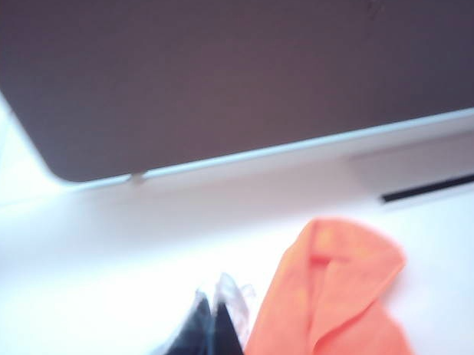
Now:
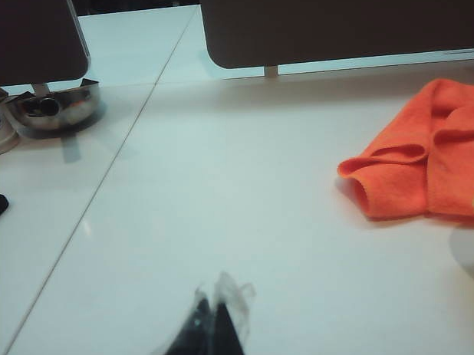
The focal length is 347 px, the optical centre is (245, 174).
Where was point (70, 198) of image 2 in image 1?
out of view
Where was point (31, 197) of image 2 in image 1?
out of view
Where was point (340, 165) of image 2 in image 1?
out of view
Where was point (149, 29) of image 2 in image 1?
out of view
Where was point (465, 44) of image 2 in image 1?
[341, 127]
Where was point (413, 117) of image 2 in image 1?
[293, 280]
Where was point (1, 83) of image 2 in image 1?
out of view
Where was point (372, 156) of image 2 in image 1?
out of view
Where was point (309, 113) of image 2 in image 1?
[186, 260]
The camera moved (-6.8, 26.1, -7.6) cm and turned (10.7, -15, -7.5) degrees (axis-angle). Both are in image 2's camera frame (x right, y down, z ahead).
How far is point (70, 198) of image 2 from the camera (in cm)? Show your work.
Same point in image 1: out of view, so can't triangulate
Estimated depth ≈ 36.2 cm
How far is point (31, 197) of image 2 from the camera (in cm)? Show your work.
Same point in image 1: out of view, so can't triangulate
Estimated depth ≈ 37.0 cm
